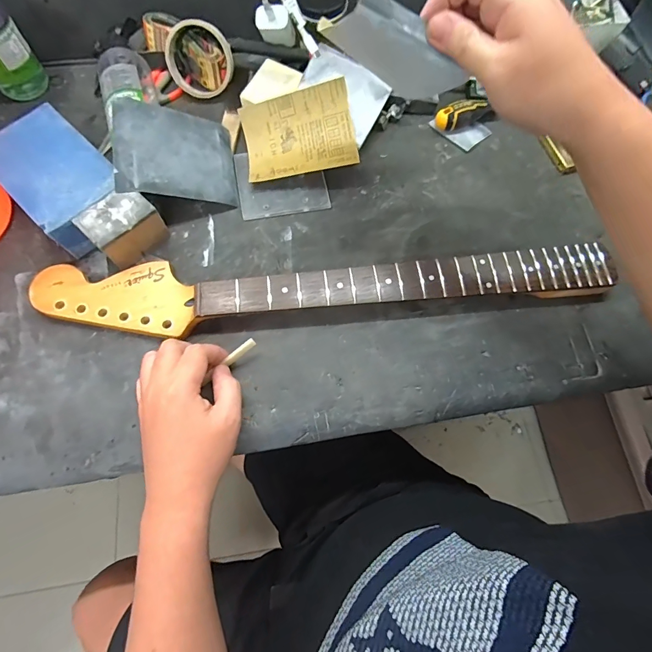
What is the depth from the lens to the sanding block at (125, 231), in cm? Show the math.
Opposite edges: (94, 204), (142, 258)
True size across the line of sight ≈ 8.3 cm
Apparent size = √((142 - 94)² + (258 - 204)²) = 72 px
Focal length ≈ 380 px
Depth = focal length · true size / apparent size = 380 · 8.3 / 72 = 43.8 cm
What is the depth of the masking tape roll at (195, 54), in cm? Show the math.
Opposite edges: (199, 19), (199, 99)
True size across the line of sight ≈ 10.8 cm
Apparent size = 99 - 19 = 80 px
Depth = focal length · true size / apparent size = 380 · 10.8 / 80 = 51.3 cm
